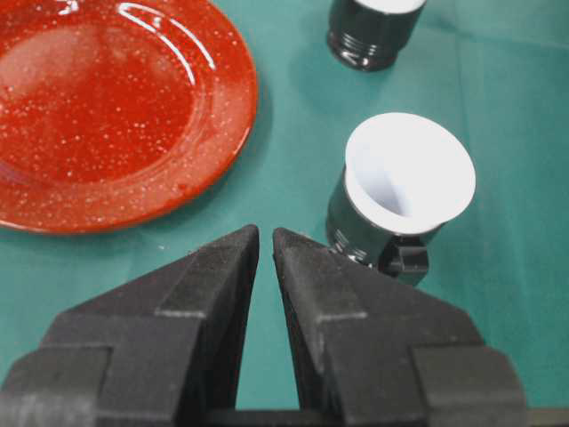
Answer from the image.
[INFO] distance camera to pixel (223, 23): 46.7cm
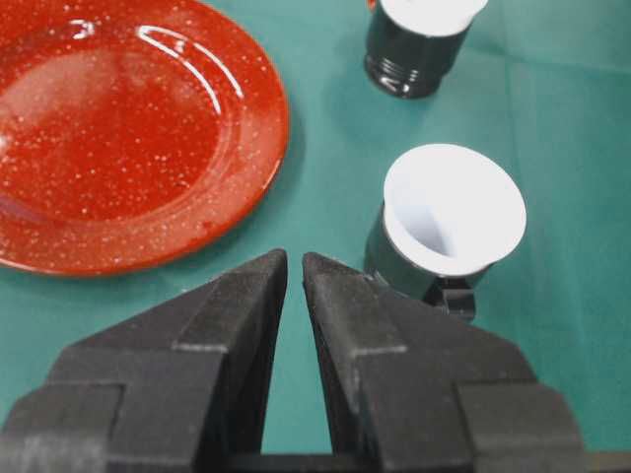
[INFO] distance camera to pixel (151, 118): 45.3cm
